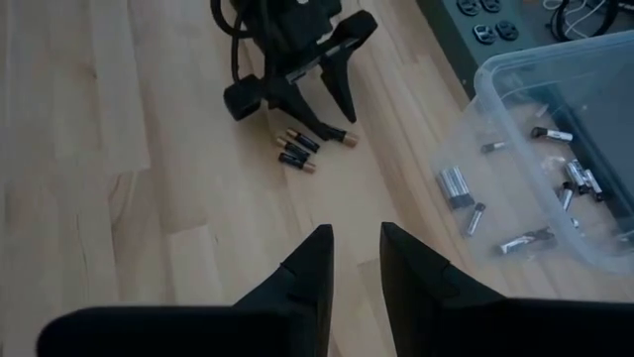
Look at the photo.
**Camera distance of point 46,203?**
approx. 12.5 inches

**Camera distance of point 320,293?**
approx. 2.5 inches

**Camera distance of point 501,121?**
approx. 9.8 inches

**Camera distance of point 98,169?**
approx. 13.3 inches

